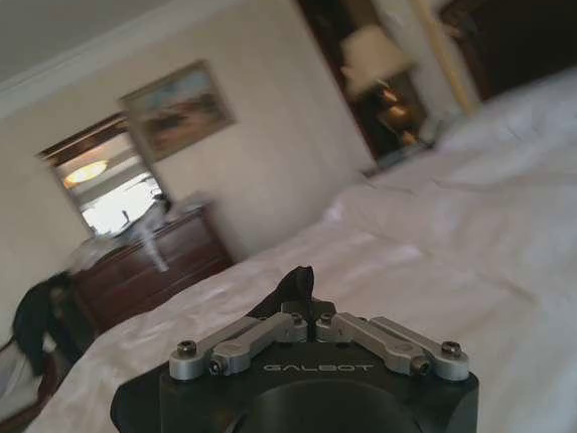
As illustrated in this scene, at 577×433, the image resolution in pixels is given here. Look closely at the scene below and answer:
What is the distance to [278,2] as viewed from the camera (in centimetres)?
350.5

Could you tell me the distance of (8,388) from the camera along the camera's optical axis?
267.7 centimetres

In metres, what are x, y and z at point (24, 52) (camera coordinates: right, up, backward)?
(-1.959, 1.217, -2.888)

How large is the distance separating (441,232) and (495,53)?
4.506ft

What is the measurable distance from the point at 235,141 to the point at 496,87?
7.310 ft

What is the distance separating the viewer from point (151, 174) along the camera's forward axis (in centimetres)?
337.5

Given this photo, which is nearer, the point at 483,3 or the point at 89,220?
the point at 483,3

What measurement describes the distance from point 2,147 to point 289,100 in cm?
244.4

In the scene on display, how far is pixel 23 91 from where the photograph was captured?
126.19 inches

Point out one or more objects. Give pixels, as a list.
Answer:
- black cloth (296,278)

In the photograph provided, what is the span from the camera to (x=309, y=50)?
3.578 m

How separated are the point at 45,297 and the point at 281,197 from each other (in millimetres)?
1989

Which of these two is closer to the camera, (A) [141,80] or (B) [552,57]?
(B) [552,57]

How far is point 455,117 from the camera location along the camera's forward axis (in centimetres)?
207.5

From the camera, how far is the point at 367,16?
2545 mm

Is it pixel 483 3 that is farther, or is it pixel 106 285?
pixel 106 285

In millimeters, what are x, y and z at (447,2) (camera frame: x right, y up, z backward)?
(734, 989, -1813)

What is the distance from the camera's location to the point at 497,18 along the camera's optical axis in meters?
1.620
